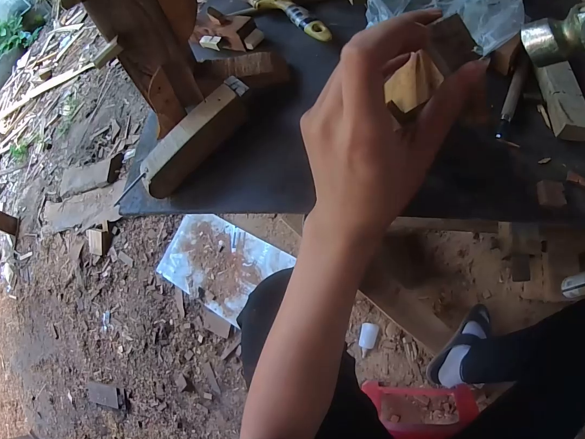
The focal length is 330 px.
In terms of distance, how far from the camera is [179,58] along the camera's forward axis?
0.866ft

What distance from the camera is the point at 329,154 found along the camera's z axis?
17.8cm

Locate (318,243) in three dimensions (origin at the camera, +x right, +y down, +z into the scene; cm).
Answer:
(1.8, 1.7, 23.1)

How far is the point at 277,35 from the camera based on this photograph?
1.197ft

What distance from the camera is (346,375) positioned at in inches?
15.50

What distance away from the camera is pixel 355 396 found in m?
0.396

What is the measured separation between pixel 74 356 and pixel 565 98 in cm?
193.6

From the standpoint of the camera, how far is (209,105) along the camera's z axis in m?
0.295

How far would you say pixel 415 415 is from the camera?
86.6 cm

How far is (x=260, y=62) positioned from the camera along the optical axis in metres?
0.312

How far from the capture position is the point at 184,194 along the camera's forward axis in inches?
12.46

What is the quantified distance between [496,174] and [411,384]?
2.931ft

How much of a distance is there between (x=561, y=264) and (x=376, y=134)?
942mm

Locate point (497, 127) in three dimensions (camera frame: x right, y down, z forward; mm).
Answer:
(177, -87, 249)

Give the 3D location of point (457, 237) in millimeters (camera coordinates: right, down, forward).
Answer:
(522, 53, 968)
